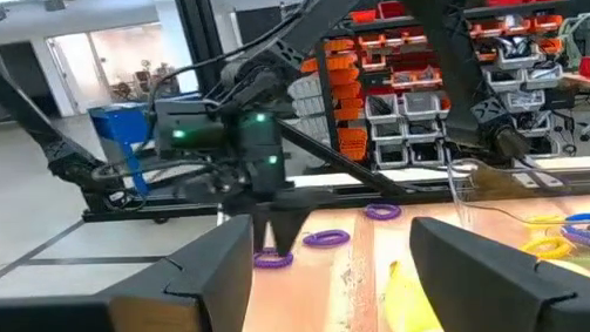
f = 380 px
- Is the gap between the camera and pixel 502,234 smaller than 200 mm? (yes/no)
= no
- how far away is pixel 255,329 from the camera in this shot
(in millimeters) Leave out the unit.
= 413
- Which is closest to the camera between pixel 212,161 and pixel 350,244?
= pixel 212,161
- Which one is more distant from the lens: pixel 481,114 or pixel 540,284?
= pixel 481,114
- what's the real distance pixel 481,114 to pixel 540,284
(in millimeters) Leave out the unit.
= 571
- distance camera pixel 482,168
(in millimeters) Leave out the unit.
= 610
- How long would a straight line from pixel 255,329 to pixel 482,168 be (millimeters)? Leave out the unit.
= 435
